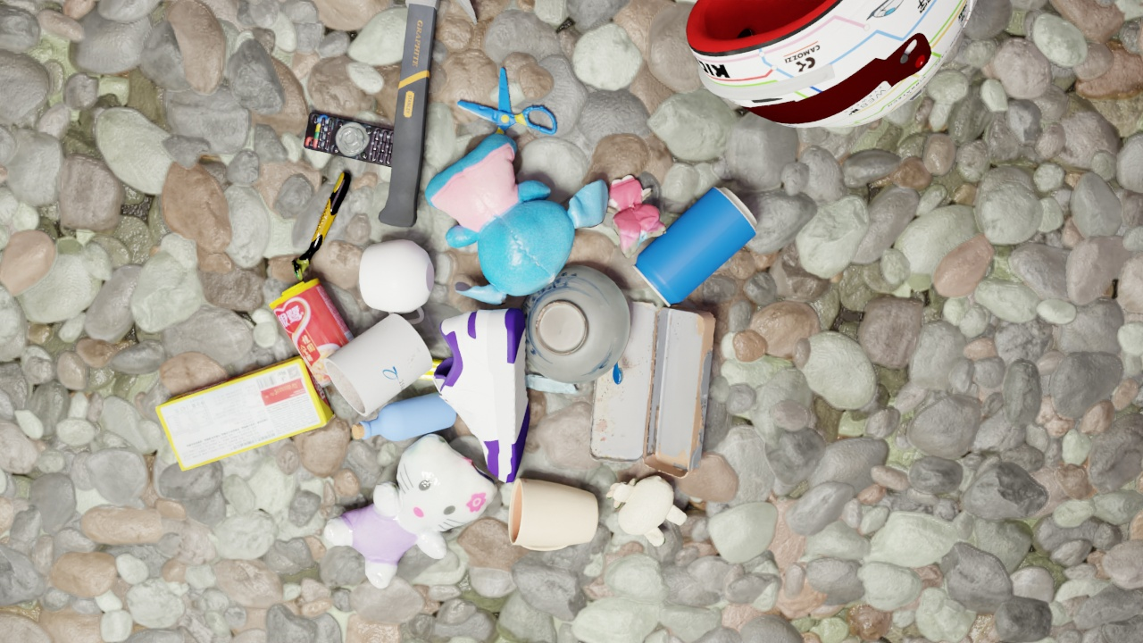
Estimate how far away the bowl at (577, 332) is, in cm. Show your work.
Edges: (577, 265), (577, 384)
Actual size ≈ 14.7 cm
Apparent size = 384 - 265 = 119 px
Focal length ≈ 820 px
Depth = focal length · actual size / apparent size = 820 · 14.7 / 119 = 101.3 cm
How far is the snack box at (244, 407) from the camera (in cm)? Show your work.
Edges: (167, 439), (317, 389)
Actual size ≈ 20.3 cm
Apparent size = √((317 - 167)² + (439 - 389)²) = 158 px
Depth = focal length · actual size / apparent size = 820 · 20.3 / 158 = 105.4 cm
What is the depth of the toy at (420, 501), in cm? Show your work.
Edges: (367, 579), (483, 473)
Actual size ≈ 20.3 cm
Apparent size = √((483 - 367)² + (579 - 473)²) = 157 px
Depth = focal length · actual size / apparent size = 820 · 20.3 / 157 = 106.0 cm
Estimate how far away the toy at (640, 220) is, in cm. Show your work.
Edges: (611, 181), (636, 248)
Actual size ≈ 8.7 cm
Apparent size = √((636 - 611)² + (248 - 181)²) = 72 px
Depth = focal length · actual size / apparent size = 820 · 8.7 / 72 = 99.1 cm
